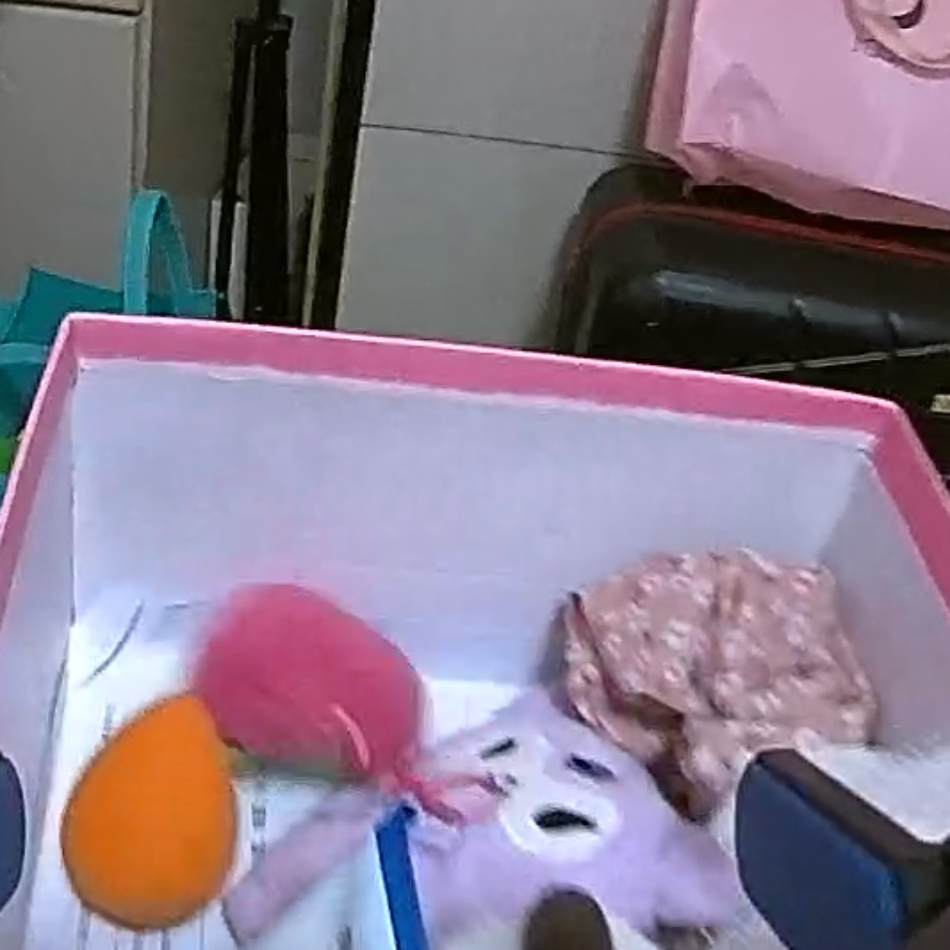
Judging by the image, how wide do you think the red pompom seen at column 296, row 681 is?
Just about 3.9 cm.
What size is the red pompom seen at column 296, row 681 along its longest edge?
5.5 cm.
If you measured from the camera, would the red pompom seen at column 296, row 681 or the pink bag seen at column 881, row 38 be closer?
The nearer one is the red pompom.
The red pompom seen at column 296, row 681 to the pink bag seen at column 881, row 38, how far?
It comes to 75.0 cm.
